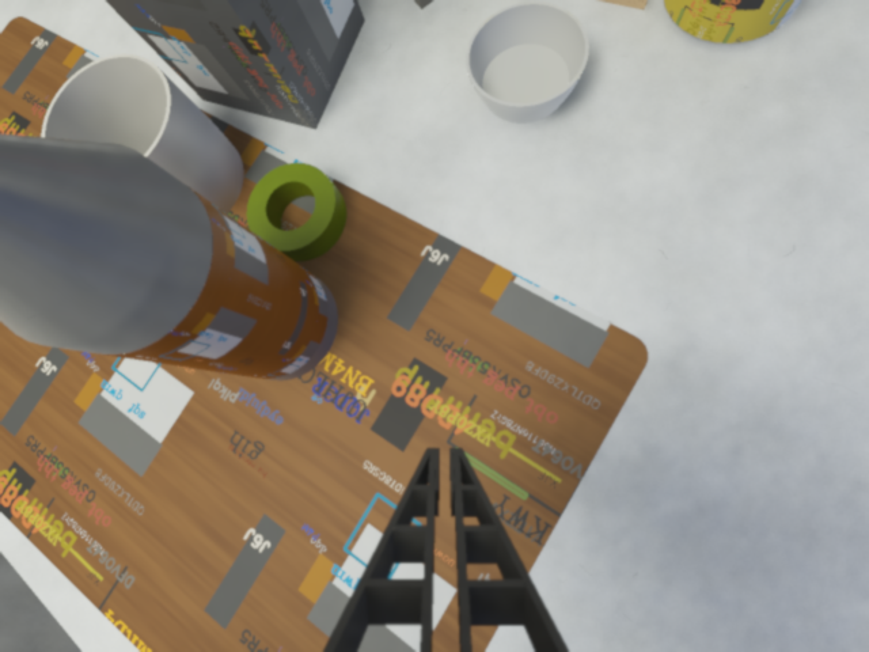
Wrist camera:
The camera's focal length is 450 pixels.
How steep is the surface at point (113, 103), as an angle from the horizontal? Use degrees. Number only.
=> 89
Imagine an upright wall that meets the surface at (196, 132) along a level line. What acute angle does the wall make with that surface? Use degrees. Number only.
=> 1
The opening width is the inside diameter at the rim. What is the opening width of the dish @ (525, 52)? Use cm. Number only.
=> 6.5
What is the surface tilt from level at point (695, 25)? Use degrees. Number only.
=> 90
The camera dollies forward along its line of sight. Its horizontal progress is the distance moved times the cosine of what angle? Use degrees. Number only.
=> 75
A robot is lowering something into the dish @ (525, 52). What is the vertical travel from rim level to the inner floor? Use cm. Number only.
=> 2.2
